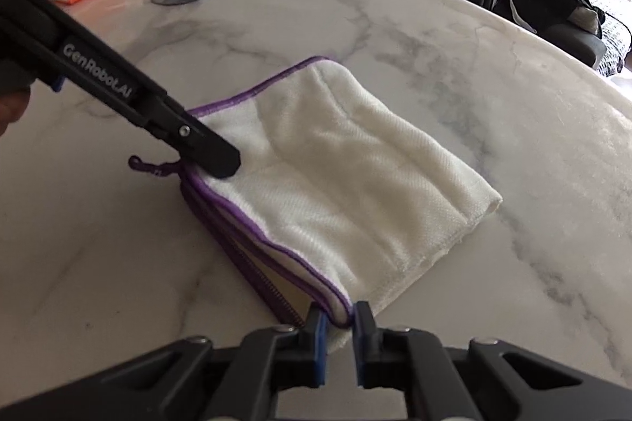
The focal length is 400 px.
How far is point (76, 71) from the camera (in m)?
0.11
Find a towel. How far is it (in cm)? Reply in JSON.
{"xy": [341, 204], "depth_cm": 18.5}
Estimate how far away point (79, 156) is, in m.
0.24
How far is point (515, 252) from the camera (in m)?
0.22
